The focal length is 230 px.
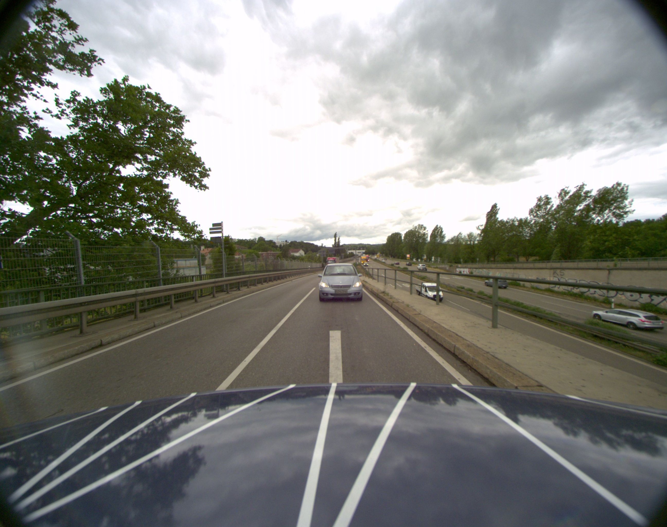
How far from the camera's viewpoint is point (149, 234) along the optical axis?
9.48 meters

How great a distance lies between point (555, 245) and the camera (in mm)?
55905

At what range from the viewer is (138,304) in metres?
6.16

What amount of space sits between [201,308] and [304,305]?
3656mm

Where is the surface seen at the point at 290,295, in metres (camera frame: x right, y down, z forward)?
(-2.37, 1.55, 12.62)

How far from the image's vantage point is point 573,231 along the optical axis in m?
45.2

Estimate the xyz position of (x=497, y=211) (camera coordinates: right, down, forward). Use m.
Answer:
(51.96, -17.55, 75.03)

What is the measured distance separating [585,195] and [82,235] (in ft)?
238

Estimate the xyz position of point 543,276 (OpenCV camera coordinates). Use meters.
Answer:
(35.00, 1.79, 39.20)

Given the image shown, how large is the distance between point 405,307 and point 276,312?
4.42 m

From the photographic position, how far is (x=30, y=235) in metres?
6.22

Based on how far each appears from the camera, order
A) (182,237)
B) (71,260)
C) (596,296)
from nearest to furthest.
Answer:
(71,260), (182,237), (596,296)

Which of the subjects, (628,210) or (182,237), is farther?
(628,210)

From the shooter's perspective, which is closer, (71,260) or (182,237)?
(71,260)

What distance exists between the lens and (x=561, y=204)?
56757 mm

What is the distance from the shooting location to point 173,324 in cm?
667

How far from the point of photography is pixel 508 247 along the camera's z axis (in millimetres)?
55428

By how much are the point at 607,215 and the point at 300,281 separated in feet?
218

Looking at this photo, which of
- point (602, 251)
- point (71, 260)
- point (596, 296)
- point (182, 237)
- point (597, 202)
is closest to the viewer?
point (71, 260)

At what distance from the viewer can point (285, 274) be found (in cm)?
2332

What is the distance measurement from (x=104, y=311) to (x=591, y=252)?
63.0 m

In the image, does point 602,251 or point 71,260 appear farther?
point 602,251

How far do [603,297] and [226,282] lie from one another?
44.0 metres
